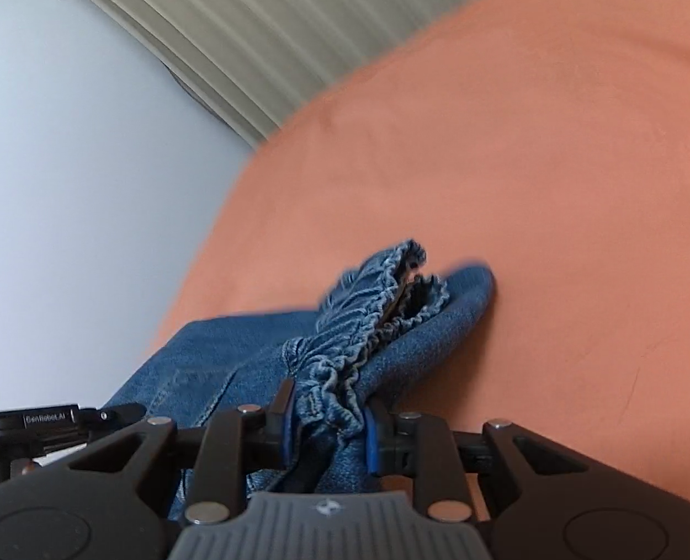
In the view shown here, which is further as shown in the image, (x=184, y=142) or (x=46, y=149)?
(x=184, y=142)

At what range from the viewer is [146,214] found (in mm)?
1166

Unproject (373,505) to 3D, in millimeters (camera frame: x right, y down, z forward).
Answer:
(4, 35, 57)

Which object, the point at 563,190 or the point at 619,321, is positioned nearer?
the point at 619,321

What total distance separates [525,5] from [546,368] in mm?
563

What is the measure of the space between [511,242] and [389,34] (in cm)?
117.0

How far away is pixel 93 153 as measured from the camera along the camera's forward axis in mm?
1063

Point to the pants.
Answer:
(224,353)

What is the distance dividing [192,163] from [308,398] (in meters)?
1.421

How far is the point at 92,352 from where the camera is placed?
3.021 ft

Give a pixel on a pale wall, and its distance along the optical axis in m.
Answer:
[31,171], 0.895 m

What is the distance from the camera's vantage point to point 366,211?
1.346ft

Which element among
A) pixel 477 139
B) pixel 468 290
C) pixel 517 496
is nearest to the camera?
pixel 517 496

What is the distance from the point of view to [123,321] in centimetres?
101.7

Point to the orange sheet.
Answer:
(556, 171)

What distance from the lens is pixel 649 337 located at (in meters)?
0.153

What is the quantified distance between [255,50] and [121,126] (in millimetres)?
530

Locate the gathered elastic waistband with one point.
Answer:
(374, 309)

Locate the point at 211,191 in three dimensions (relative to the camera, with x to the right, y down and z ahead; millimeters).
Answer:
(-473, -317, 1395)

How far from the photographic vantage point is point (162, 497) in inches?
2.65

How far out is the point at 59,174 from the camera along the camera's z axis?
96.5 cm
